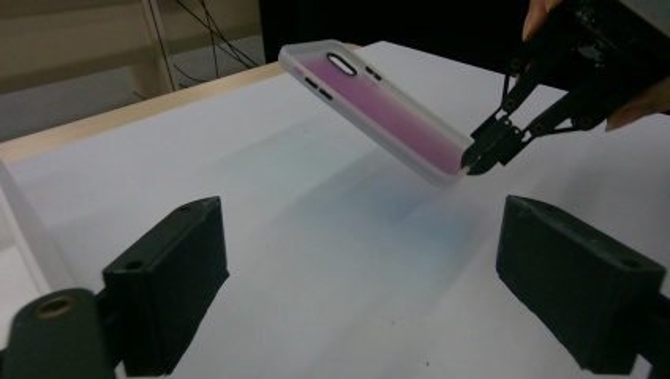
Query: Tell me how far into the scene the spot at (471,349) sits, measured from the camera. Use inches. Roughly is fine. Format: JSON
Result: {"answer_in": 8}
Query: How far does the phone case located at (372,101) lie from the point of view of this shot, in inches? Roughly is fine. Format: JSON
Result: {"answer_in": 10}
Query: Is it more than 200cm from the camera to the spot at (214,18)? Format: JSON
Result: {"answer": false}
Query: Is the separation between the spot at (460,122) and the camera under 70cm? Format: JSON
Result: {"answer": true}
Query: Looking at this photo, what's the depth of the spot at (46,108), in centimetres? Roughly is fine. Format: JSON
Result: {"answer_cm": 186}
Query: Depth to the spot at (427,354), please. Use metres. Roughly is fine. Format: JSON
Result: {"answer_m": 0.20}
